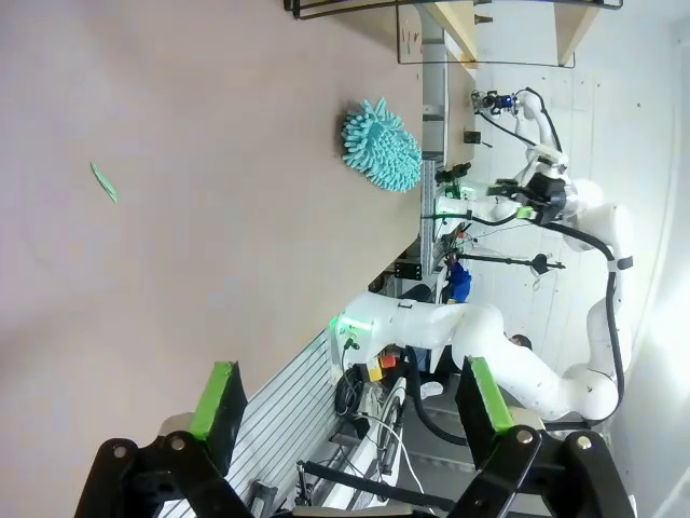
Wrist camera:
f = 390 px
### Figure out the depth difference between the duster at (380, 146) and the closer point at (55, 484)
(a) 0.361 m
(b) 0.558 m
(c) 0.862 m
(d) 0.234 m
(a)

### Which has the lower depth value, the point at (99, 86) or the point at (336, 489)?
(a) the point at (99, 86)
(b) the point at (336, 489)
(a)

### What's the distance from my viewpoint to the point at (154, 295)?
(a) 0.287 m
(b) 0.154 m
(a)

### Say the depth of the point at (102, 199).
(a) 0.154 m
(b) 0.102 m
(c) 0.233 m
(d) 0.352 m
(c)

### Depth check: is the point at (30, 414) in front of the point at (102, 304) from the camera's point of view?
(a) No
(b) Yes
(b)

### What is the direct line distance between the duster at (380, 146) and the point at (102, 304)?
(a) 0.435 m
(b) 0.930 m
(a)

### Give the 3D distance separating the point at (30, 414) and the point at (99, 86).
(a) 0.126 m
(b) 0.227 m
(b)

